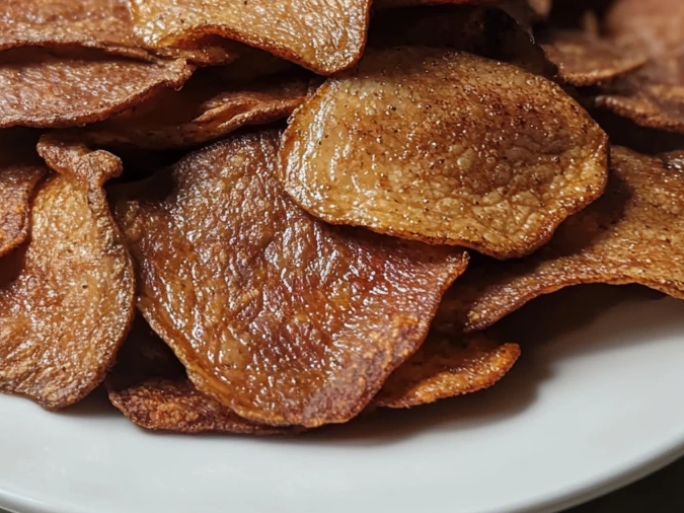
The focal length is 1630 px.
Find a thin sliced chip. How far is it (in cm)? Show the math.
Position in the image: (275, 288)
Endpoints: (122, 198), (399, 362)
Size in pixels = sqrt((399 - 122)**2 + (362 - 198)**2) = 322 px
Actual size ~ 6.5 cm
Distance = focal length * actual size / size in pixels = 1630 * 6.5 / 322 = 32.9 cm
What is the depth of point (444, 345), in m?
0.326
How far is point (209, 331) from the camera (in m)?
0.322
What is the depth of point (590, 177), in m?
0.342
